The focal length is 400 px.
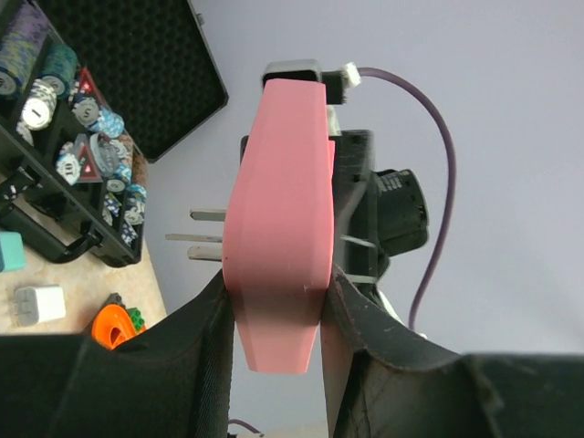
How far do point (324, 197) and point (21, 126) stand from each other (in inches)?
17.43

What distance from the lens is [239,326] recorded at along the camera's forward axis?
5.27 inches

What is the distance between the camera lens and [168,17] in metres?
0.616

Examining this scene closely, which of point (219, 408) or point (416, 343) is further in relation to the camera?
point (219, 408)

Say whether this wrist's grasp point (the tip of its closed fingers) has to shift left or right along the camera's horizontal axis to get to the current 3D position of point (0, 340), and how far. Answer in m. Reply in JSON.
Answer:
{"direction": "left", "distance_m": 0.022}

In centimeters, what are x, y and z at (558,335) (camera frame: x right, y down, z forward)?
(54.9, 23.9, 82.0)

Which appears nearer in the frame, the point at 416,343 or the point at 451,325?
the point at 416,343

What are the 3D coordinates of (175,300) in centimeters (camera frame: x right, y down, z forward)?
(-25.4, 17.8, 85.1)

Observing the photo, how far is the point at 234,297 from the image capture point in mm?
120

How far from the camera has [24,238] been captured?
43.2 centimetres

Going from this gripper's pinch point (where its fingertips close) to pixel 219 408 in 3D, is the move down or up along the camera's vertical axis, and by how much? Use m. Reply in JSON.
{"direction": "down", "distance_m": 0.029}

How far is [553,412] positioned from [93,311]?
1.992 feet

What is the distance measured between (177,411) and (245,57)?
79.2 cm

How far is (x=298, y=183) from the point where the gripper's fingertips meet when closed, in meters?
0.040

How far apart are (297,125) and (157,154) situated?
25.09 inches

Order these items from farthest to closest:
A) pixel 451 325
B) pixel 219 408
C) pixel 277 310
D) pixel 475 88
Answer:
pixel 451 325
pixel 475 88
pixel 277 310
pixel 219 408

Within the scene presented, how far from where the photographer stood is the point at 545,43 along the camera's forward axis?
0.747 m

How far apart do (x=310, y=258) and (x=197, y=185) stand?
0.734 metres

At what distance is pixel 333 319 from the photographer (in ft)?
0.342

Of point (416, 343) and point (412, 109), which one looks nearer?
point (416, 343)

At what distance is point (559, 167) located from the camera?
775 millimetres

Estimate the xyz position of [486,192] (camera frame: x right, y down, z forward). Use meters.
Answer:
(0.384, -0.053, 0.787)

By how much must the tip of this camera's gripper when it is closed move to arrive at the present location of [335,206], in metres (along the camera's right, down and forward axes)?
(0.029, -0.026, 0.076)

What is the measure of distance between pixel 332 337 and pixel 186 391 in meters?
0.054

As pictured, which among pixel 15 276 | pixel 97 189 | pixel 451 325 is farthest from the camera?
pixel 451 325

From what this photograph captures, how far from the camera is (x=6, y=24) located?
1.376ft

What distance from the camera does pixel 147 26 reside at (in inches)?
23.72
